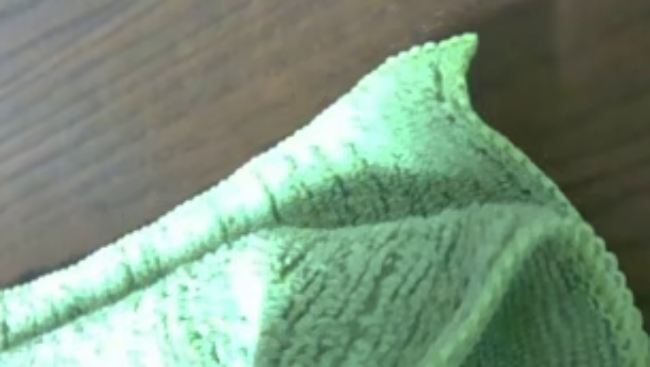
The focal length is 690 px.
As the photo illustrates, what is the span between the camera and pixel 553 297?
0.094 m

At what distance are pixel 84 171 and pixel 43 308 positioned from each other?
0.111 ft

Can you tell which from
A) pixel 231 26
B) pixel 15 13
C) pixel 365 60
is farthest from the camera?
pixel 15 13

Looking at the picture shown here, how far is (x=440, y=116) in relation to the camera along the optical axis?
113 mm

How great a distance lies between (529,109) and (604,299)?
3.5cm

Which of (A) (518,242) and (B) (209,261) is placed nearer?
(A) (518,242)

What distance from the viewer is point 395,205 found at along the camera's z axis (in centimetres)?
11.9

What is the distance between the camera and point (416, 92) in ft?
0.377

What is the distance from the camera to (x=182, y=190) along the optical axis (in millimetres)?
160

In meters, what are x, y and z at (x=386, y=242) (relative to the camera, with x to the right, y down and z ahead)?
(0.009, 0.008, 0.101)

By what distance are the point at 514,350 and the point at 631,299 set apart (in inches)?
0.73

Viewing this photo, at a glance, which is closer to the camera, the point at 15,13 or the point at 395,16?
the point at 395,16

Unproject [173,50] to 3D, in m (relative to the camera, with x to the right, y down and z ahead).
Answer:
(-0.033, -0.031, 0.168)

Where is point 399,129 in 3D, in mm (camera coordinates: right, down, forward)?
(13, -9, 117)

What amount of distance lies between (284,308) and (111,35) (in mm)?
109

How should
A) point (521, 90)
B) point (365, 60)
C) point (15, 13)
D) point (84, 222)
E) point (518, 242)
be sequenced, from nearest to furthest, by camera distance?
point (518, 242) < point (521, 90) < point (365, 60) < point (84, 222) < point (15, 13)

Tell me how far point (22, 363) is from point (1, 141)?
0.238ft

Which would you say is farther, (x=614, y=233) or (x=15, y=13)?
(x=15, y=13)

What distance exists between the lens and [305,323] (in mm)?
96

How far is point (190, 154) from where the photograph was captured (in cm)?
16.0

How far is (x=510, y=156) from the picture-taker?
107 millimetres

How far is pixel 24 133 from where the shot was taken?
20.1 centimetres

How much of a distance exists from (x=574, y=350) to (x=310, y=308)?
37 millimetres
